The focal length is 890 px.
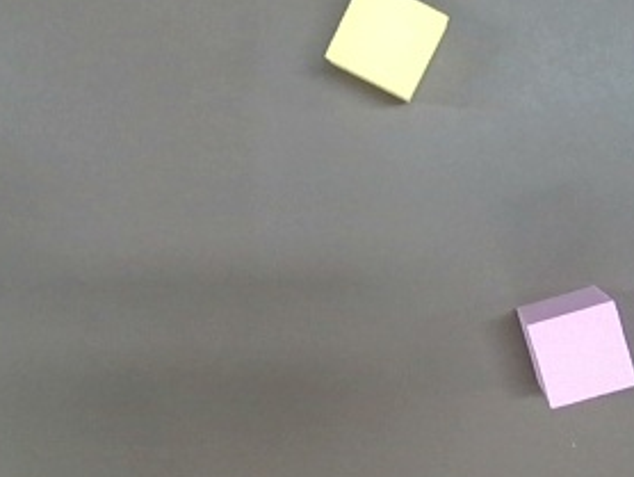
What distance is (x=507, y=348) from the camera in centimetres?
64.3

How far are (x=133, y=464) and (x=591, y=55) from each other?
45.7 cm

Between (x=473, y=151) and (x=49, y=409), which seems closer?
(x=473, y=151)

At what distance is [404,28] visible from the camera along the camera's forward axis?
1.862ft

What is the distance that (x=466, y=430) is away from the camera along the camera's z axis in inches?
25.72

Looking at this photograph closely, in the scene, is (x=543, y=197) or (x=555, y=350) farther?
(x=543, y=197)

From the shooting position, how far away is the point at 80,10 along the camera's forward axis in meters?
0.653

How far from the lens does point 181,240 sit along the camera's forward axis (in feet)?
2.177

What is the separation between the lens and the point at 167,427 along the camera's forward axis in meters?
0.682

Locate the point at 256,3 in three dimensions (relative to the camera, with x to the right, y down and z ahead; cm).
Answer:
(-4.3, -16.9, 63.6)

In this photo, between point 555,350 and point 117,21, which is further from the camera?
point 117,21

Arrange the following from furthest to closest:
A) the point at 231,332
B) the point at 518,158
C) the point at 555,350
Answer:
the point at 231,332 > the point at 518,158 > the point at 555,350

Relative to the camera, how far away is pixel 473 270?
2.097ft

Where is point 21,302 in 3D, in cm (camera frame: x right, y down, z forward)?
(-22.2, 4.8, 68.4)

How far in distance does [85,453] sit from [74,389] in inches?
1.98

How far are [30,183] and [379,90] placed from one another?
26.9cm

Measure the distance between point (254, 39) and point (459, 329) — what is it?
258 mm

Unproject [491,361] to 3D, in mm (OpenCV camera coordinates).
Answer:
(129, 90, 645)

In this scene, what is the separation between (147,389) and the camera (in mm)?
680

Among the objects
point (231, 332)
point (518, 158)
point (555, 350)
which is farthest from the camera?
point (231, 332)

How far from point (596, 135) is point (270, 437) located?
1.075 feet

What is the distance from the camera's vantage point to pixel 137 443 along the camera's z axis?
686 mm

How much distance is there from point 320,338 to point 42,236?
22.2 centimetres
